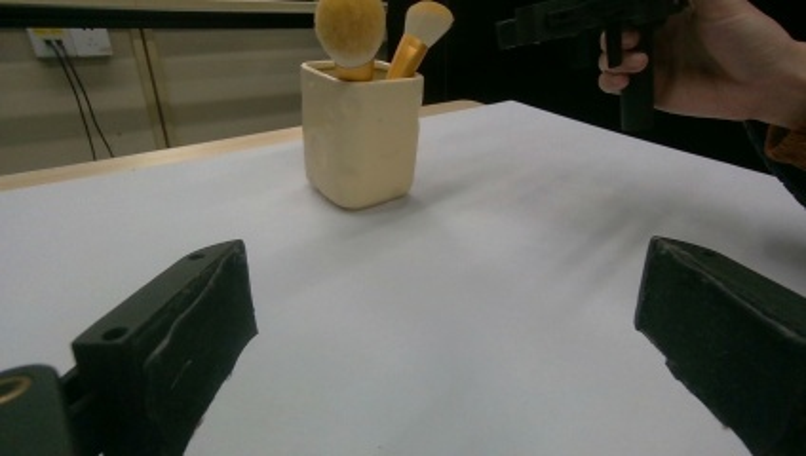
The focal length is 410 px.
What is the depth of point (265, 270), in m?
0.28
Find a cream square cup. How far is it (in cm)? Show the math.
Pixel: (360, 114)
Opposite edges: (362, 82), (362, 208)
Span in pixels = 208 - 82 = 126 px
Real span ≈ 10.3 cm
Depth = focal length × real span / span in pixels = 410 × 10.3 / 126 = 33.5 cm
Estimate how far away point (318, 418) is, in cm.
18.9
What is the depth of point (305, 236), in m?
0.32
